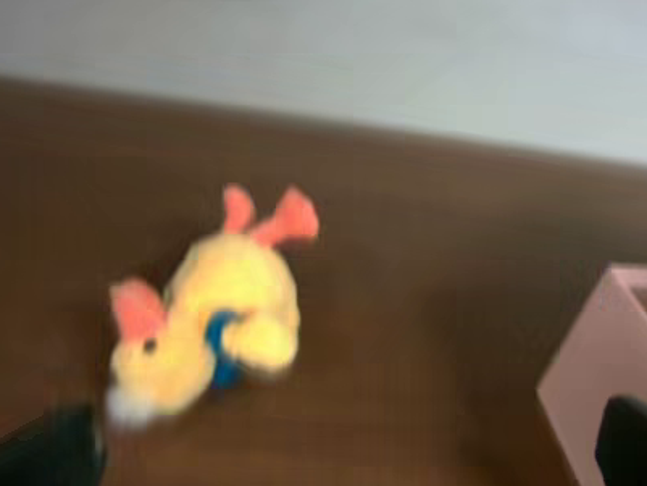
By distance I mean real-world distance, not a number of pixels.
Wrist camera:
The distance of point <186, 273> from point <620, 234> is about 41.1 cm.
Judging by eye, point <429, 318> is 36.3 cm from the camera.
The real-world distance between point <271, 183> and point <226, 362> is approximately 23.5 cm.
Judging by eye, point <186, 273> is 29.5 cm from the camera.
The scene depth at point <226, 362> is 27.9 cm.
The camera is separated from point <415, 165> by 54.6 cm.
Seen from the camera, point <271, 183> lies at a depth of 48.3 cm.
In camera coordinates, point <305, 15> has a depth of 54.5 cm.
